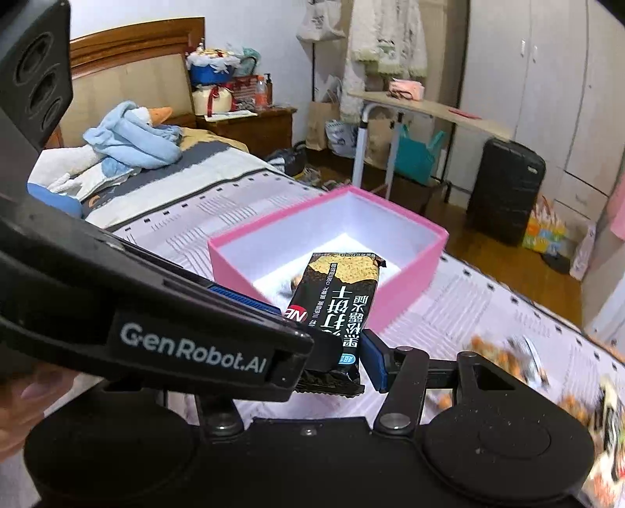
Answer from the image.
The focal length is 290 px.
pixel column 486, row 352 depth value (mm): 316
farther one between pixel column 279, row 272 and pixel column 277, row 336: pixel column 279, row 272
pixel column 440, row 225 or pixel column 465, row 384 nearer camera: pixel column 465, row 384
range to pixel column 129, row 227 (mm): 604
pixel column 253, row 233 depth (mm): 423
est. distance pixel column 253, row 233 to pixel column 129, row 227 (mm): 400
